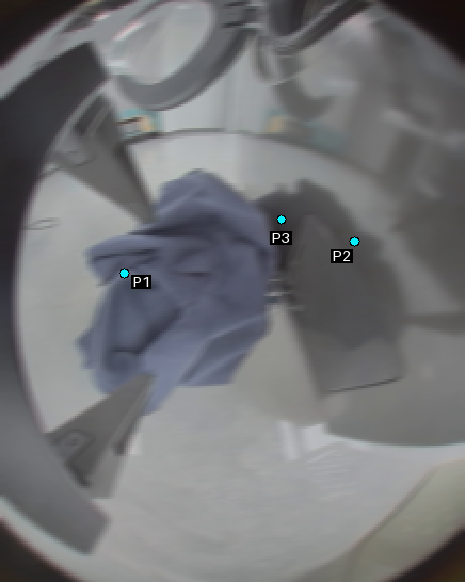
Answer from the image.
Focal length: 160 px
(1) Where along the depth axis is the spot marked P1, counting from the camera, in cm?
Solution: Around 13.9cm
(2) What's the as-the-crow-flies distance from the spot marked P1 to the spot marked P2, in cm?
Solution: Around 18.7cm
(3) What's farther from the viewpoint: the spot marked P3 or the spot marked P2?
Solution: The spot marked P3
